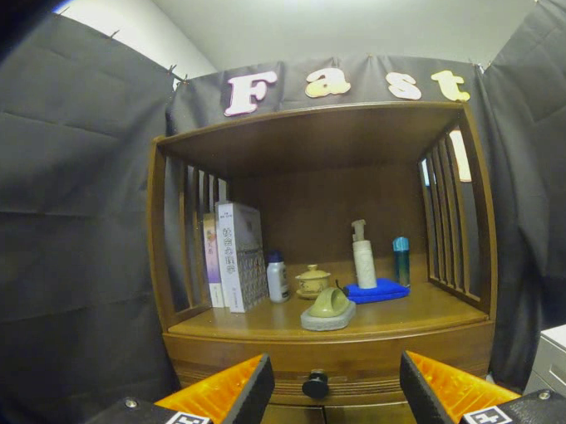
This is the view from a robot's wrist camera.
(1) Which lies at a shorter distance from the camera: the spot at pixel (x=242, y=344) or the spot at pixel (x=369, y=250)? Return JSON.
Solution: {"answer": "spot at pixel (x=242, y=344)"}
(2) Is the spot at pixel (x=150, y=291) out past 190 centimeters from the camera? Return JSON.
Solution: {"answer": false}
(3) Measured from the camera, is the spot at pixel (x=153, y=308) farther than the spot at pixel (x=482, y=394)? Return JSON.
Solution: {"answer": true}
